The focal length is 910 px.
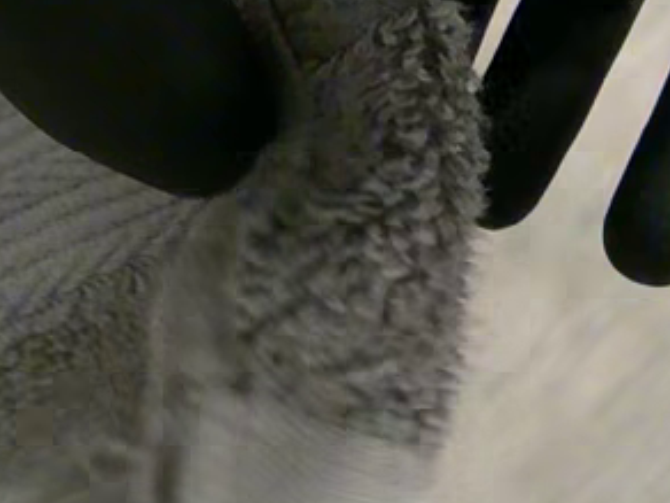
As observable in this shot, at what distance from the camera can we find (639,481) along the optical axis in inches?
21.77

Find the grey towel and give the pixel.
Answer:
(317,288)

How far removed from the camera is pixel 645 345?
56.4cm

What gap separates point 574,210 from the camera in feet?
1.879

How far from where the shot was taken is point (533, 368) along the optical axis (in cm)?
55.6

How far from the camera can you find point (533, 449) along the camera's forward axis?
550 mm

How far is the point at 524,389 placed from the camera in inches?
21.82

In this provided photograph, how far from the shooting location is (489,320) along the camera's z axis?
0.558m
